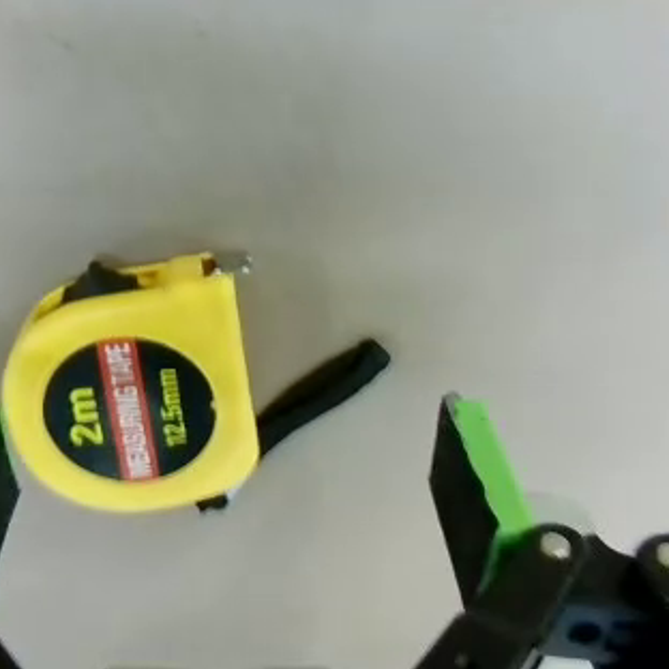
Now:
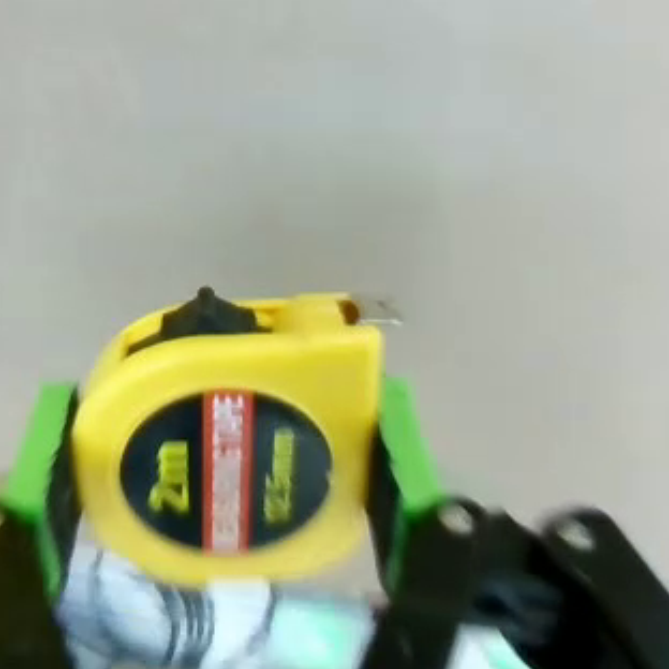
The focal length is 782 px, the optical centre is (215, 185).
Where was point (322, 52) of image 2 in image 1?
[285, 39]
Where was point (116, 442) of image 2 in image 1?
moved
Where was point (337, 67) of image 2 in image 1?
[313, 68]
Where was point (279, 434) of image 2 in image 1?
moved
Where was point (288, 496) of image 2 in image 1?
moved
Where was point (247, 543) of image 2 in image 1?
moved
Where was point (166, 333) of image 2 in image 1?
on the gripper
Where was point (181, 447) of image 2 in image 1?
moved
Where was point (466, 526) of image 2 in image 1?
on the gripper
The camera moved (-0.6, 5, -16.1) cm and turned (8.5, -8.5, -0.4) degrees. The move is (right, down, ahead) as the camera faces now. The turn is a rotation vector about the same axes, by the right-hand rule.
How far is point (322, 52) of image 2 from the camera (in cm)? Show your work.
Match in image 1: (285, 39)
Lens distortion: small
Corrected for the turn = (285, 39) rotated by (-8.5, 8.5, 0.4) degrees = (403, 156)
Disparity in y = 156 - 52 = 104 px
Pixels from centre = 156 - 185 = -29 px
Depth = (focal length · move down - pixels from centre · move ahead) / disparity = (782 · 5 - (-29) · (-16.1)) / 104 = (3910 - 466.9) / 104 = 3443.1 / 104 = 33.1 cm
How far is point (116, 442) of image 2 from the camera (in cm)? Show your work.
Match in image 1: it moved, so can't triangulate
Depth by eye ≈ 12.2 cm
